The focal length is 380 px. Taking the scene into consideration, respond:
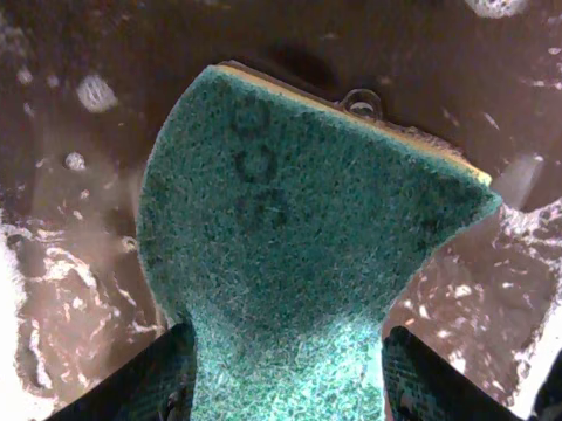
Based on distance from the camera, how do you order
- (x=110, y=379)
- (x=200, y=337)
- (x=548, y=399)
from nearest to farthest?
1. (x=110, y=379)
2. (x=200, y=337)
3. (x=548, y=399)

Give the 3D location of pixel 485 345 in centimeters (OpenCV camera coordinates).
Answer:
(6.4, 4.2, 11.6)

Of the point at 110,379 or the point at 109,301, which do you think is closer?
the point at 110,379

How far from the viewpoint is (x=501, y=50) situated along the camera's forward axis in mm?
91

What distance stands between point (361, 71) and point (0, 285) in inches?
4.45

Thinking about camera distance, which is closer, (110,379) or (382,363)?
(110,379)

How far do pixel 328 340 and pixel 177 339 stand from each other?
3.4cm

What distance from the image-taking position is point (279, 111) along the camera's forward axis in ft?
0.231

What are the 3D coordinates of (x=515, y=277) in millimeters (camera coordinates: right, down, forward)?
(69, 20, 110)

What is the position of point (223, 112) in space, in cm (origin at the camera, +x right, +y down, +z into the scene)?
(-1.1, -1.9, 7.3)

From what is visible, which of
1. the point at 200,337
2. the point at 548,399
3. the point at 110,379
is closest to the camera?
the point at 110,379

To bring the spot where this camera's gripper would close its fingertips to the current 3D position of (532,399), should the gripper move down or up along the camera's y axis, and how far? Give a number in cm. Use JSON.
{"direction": "down", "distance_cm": 2.9}

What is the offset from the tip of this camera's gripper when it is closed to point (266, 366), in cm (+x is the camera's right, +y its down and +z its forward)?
(-0.5, 0.3, -0.5)

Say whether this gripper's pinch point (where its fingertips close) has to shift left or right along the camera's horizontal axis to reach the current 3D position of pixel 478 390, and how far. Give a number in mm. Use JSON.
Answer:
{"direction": "right", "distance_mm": 32}

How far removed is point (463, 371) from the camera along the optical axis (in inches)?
4.65

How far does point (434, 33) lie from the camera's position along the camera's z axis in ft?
0.289

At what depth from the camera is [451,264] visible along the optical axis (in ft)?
0.354

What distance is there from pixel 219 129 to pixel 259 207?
1.7cm

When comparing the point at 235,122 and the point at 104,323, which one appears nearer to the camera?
the point at 235,122

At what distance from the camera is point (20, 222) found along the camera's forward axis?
0.102 meters

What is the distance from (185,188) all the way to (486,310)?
0.095 meters

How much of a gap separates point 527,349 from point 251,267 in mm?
96

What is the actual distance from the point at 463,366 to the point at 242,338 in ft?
0.247

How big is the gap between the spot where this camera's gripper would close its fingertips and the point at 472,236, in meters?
0.060

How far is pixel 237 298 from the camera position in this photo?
0.085 m

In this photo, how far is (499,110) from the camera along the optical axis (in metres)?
0.094

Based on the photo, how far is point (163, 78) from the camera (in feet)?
0.293
